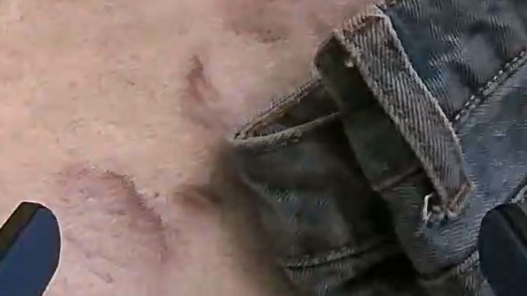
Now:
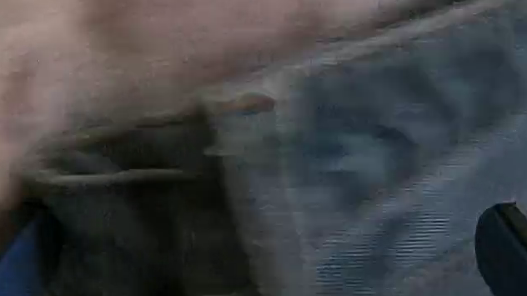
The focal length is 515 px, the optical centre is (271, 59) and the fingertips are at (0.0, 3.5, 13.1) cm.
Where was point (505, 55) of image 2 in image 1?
out of view
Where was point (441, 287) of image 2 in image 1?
out of view
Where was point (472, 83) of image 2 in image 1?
out of view
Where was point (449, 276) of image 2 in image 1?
out of view
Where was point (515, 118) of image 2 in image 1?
out of view
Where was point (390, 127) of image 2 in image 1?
[482, 22]
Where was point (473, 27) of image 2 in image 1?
out of view
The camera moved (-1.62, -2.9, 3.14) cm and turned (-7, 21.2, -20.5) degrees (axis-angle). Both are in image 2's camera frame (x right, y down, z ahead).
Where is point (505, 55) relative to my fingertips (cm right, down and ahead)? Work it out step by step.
Same point in image 1: out of view, so can't triangulate
Depth ≈ 12.0 cm
Right of the camera ≈ 5.9 cm
Down from the camera ≈ -0.1 cm
From the fingertips = (right, down, depth) − fingertips = (5.9, -0.1, 12.0) − (0.0, 3.5, 13.1) = (5.9, -3.6, -1.1) cm
Between the fingers? no
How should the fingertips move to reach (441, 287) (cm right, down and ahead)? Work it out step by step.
Same point in image 1: out of view, so can't triangulate
Depth ≈ 12.2 cm
Right of the camera ≈ 4.5 cm
Down from the camera ≈ 6.1 cm
From the fingertips = (right, down, depth) − fingertips = (4.5, 6.1, 12.2) − (0.0, 3.5, 13.1) = (4.5, 2.6, -0.9) cm
Between the fingers? no
